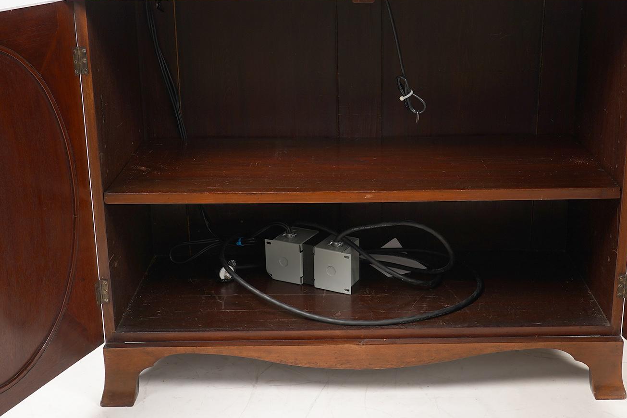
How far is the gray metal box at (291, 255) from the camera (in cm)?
193.6
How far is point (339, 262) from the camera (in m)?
1.888
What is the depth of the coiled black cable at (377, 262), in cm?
188.5
